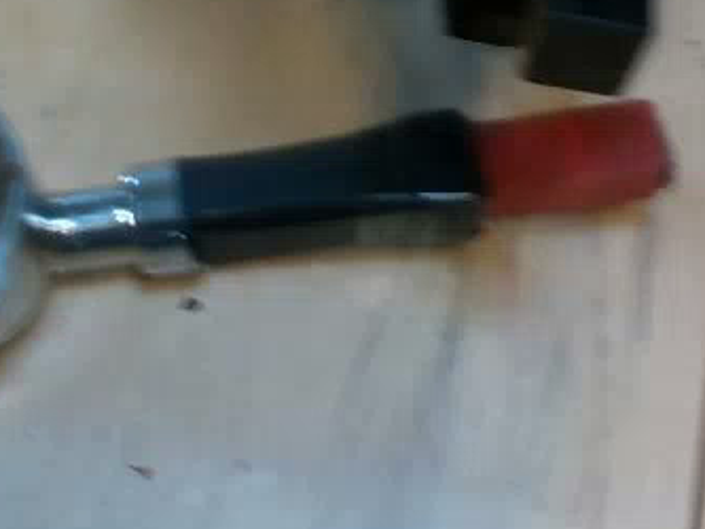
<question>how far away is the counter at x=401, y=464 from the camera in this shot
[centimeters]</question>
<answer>29.2 centimeters</answer>
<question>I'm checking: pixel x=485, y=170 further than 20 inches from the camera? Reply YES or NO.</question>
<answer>NO</answer>
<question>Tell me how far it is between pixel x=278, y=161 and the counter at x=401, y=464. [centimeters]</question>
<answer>7.7 centimeters</answer>
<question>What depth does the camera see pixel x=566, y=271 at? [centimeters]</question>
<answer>31.8 centimeters</answer>
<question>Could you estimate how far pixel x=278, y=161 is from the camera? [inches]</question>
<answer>12.0 inches</answer>
